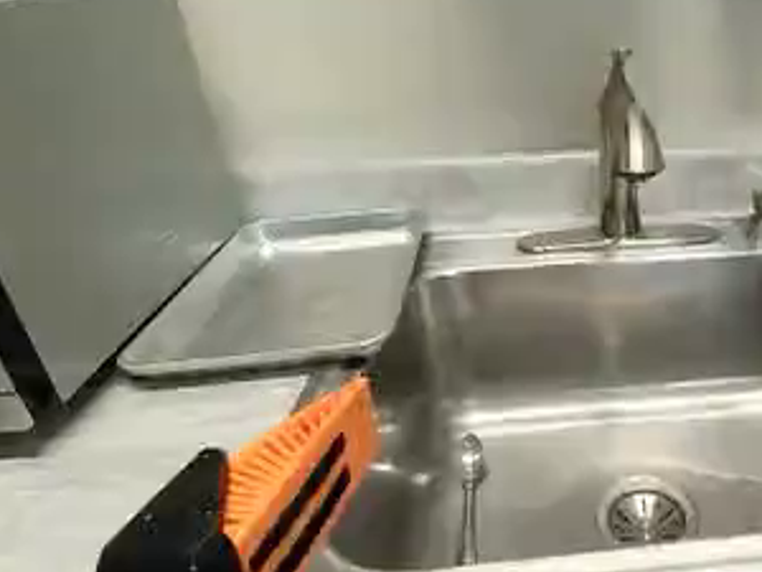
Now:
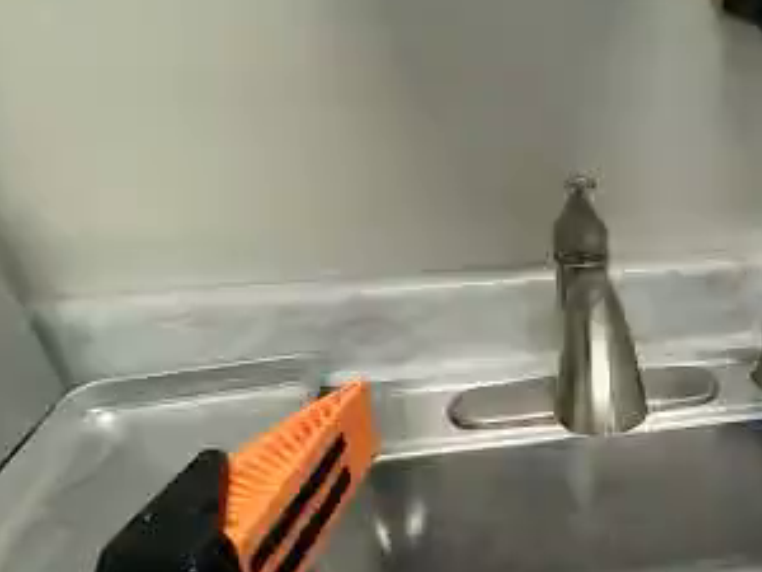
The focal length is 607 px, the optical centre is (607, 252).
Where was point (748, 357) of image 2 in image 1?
[742, 220]
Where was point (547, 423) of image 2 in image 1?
[589, 250]
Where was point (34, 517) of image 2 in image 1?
[234, 288]
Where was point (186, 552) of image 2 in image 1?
on the gripper
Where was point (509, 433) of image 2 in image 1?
[562, 255]
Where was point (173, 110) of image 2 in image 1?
[331, 15]
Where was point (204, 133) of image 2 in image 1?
[350, 33]
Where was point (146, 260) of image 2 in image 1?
[299, 131]
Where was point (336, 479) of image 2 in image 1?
on the gripper
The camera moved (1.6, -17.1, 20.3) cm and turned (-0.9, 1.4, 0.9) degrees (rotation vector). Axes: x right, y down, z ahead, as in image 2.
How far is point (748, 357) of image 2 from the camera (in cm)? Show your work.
Match in image 1: (742, 220)
Lens distortion: small
With the camera's turn undone = (742, 220) rotated by (0.9, -1.4, -0.9) degrees = (726, 209)
Parallax in y = 209 - 357 = -148 px
Pixels from centre = 209 - 252 = -43 px
Depth = (focal length * move down - pixels from centre * move ahead) / parallax = (607 * (-17.1) - (-43) * 20.3) / (-148) = (-10379.7 - (-872.9)) / (-148) = -9506.8 / (-148) = 64.2 cm
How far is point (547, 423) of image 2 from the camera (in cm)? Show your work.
Match in image 1: (589, 250)
Lens distortion: small
With the camera's turn undone = (589, 250) rotated by (0.9, -1.4, -0.9) degrees = (574, 241)
Parallax in y = 241 - 423 = -182 px
Pixels from centre = 241 - 252 = -11 px
Depth = (focal length * move down - pixels from centre * move ahead) / parallax = (607 * (-17.1) - (-11) * 20.3) / (-182) = (-10379.7 - (-223.3)) / (-182) = -10156.4 / (-182) = 55.8 cm
